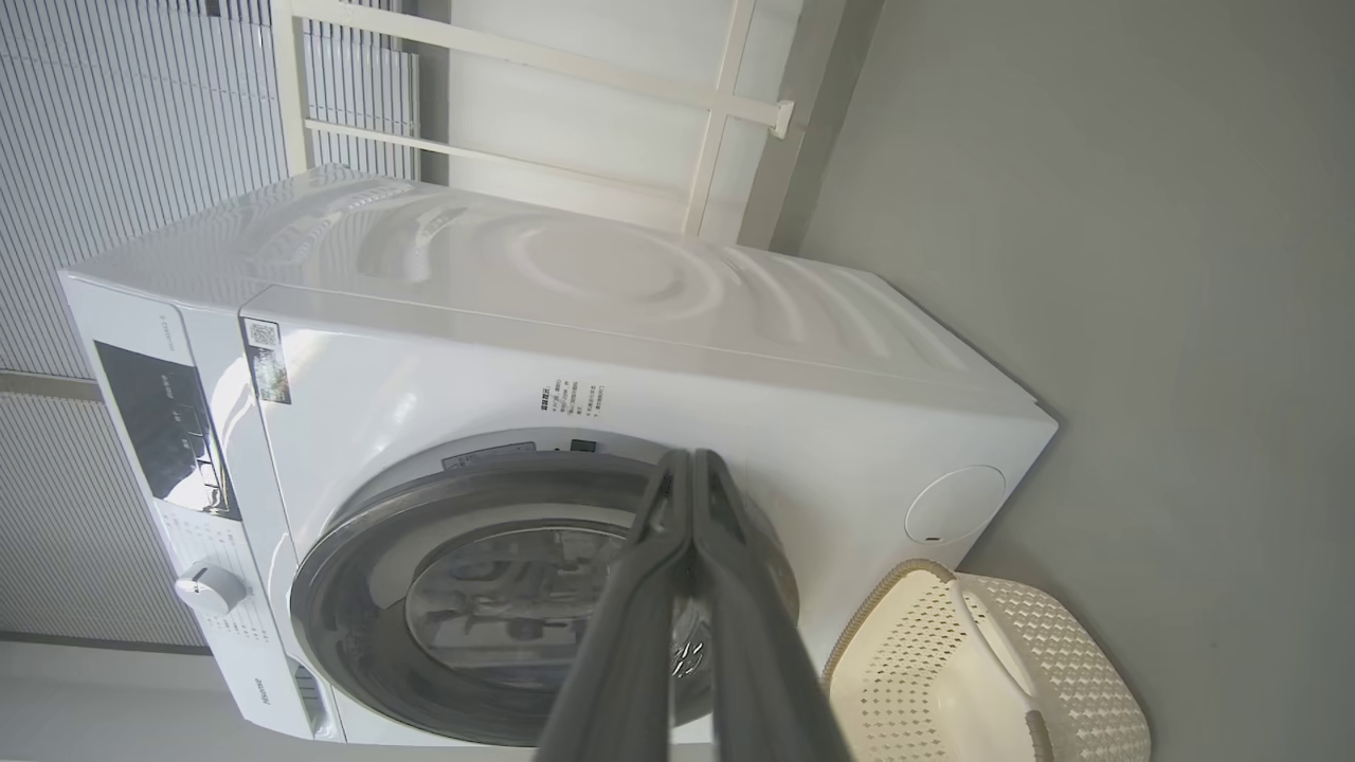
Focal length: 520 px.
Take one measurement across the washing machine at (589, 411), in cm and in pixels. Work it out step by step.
Real size ≈ 87.2 cm
Edge pixels: (158, 530), (929, 318)
Size in pixels = sqrt((929 - 158)^2 + (530 - 318)^2) = 800 px
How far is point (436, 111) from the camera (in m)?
1.14
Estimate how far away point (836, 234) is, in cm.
102.9
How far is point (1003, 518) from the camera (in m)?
0.57
